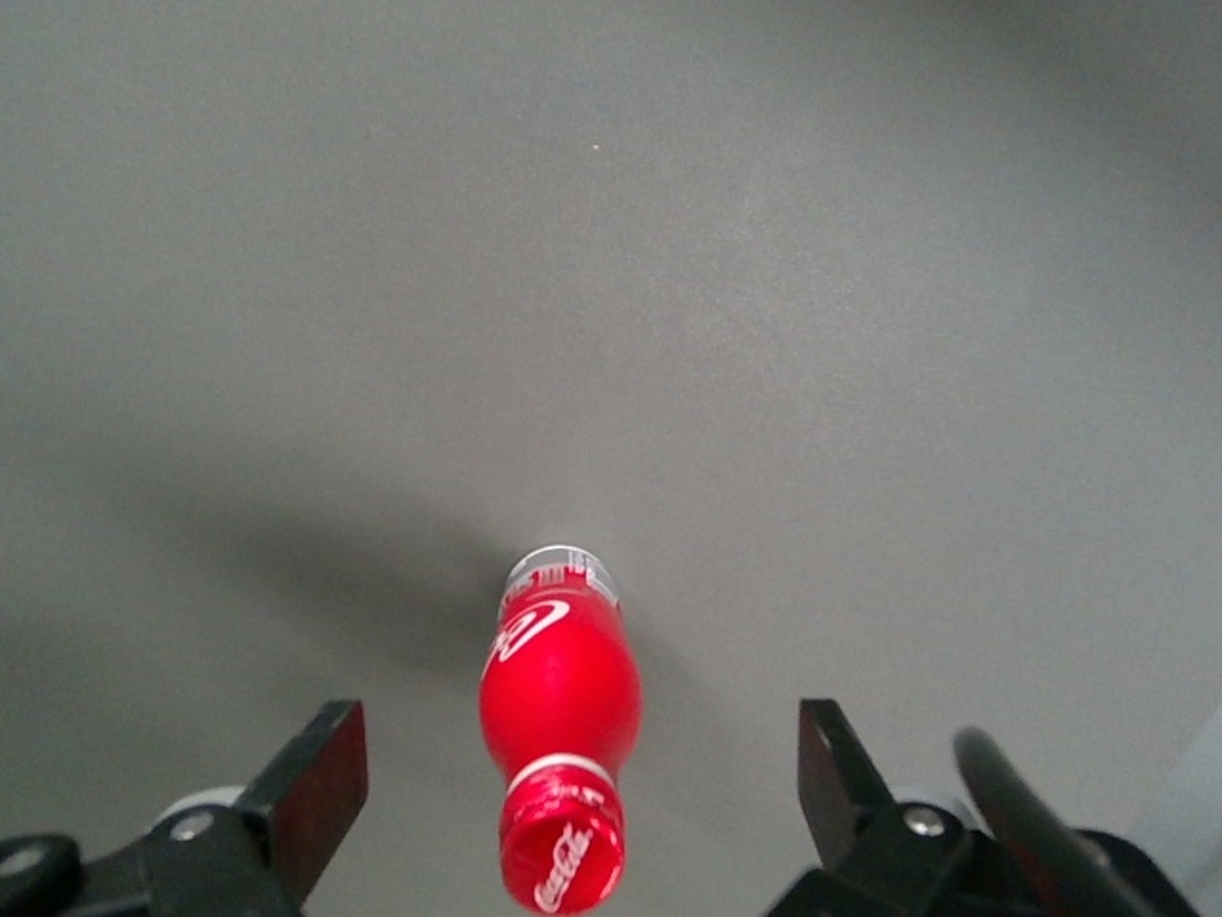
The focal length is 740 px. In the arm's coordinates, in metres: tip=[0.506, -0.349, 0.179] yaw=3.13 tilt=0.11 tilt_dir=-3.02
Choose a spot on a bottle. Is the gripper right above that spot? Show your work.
Bottle: at (558, 690)
Spot straight below the gripper: (563, 608)
Offset right in the image ≈ -0.003 m
Offset up in the image ≈ -0.013 m
Image right, in the arm's axes = (cos(yaw), sin(yaw)) = (cos(3.13), sin(3.13)) = (-1.000, 0.012)
Image up, in the arm's axes = (-sin(yaw), cos(yaw)) = (-0.012, -1.000)
Move = offset right × image right + offset up × image up = -0.003 × (-1.000, 0.012) + (-0.013) × (-0.012, -1.000) = (0.003, 0.013) m
Target = tip + move = (0.506, -0.349) + (0.003, 0.013) = (0.509, -0.336) m
Length of the move = √(0.003² + 0.013²) = 0.013 m
Lined up (within 0.02 m)? 0.013 < 0.02, so yes
